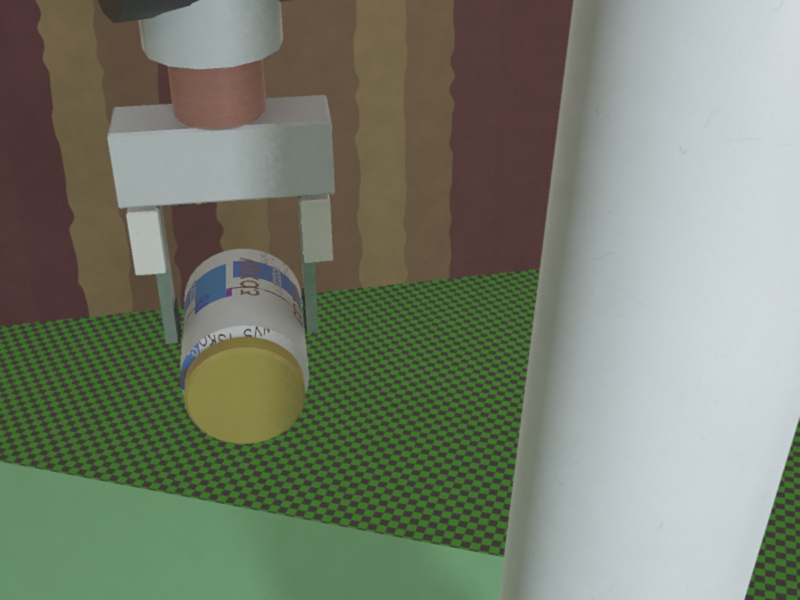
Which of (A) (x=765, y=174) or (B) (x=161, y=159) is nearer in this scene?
(A) (x=765, y=174)

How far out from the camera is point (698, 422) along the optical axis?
0.278m

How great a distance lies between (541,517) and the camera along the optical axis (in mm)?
323

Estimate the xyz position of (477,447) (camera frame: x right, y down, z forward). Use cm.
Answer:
(15.4, 29.2, 223.7)

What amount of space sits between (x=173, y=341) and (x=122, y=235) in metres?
1.980

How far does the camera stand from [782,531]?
79.44 inches

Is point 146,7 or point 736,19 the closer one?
point 736,19

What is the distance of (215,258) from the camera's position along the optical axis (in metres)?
0.739

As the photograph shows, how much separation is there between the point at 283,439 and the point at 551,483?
198.2 cm

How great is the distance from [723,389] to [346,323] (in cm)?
239.6

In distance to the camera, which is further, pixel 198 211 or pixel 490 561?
pixel 198 211

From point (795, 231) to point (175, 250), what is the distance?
8.154 ft

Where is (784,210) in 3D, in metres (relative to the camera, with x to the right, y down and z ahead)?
(0.084, -0.019, 0.246)

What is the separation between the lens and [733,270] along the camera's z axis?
253 millimetres

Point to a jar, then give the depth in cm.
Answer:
(243, 347), 65.3 cm

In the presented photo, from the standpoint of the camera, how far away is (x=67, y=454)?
2.222 m

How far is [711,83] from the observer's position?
0.231m

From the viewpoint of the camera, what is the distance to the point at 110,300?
268.2 centimetres
